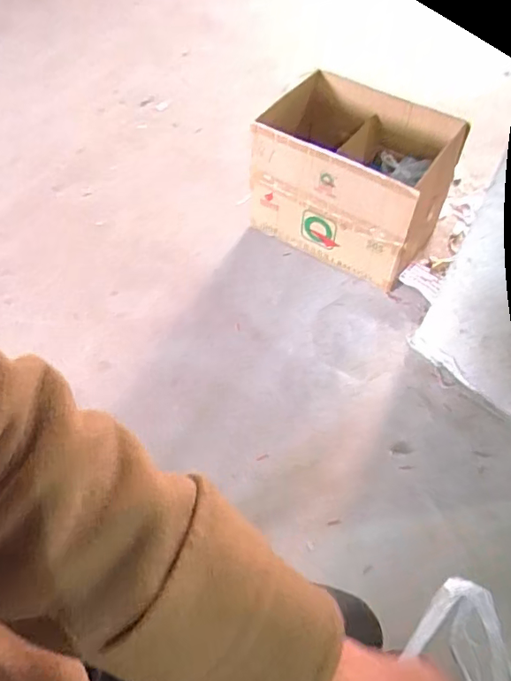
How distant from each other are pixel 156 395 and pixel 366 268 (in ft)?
1.75

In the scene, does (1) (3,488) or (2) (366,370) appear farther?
(2) (366,370)

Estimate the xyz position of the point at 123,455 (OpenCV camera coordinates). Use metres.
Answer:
(-0.068, 0.059, 0.278)

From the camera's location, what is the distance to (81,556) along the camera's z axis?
0.800 ft

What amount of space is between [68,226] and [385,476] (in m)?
0.93

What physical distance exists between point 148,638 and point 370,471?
0.80 m

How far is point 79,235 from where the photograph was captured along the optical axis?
130.5 cm

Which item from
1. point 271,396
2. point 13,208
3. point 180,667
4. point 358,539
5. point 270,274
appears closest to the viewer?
point 180,667

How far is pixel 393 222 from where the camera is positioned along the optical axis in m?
1.06

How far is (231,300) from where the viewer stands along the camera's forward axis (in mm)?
1200

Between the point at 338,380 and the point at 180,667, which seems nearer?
the point at 180,667

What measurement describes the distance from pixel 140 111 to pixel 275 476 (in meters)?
1.09

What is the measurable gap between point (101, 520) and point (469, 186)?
1.42 metres

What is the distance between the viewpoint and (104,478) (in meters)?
0.27

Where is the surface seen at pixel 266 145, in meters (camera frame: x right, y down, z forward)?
(0.022, -0.387, 1.069)

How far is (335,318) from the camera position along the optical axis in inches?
47.00

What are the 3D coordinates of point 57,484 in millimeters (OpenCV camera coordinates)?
(-87, 64, 238)

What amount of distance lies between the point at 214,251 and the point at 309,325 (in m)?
0.30

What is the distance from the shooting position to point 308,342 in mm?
1150

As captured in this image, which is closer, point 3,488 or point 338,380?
point 3,488

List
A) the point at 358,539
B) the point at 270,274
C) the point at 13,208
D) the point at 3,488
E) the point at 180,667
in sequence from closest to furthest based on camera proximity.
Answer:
the point at 3,488 < the point at 180,667 < the point at 358,539 < the point at 270,274 < the point at 13,208

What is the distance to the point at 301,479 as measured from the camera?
0.99 meters

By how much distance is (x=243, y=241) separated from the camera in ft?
4.23
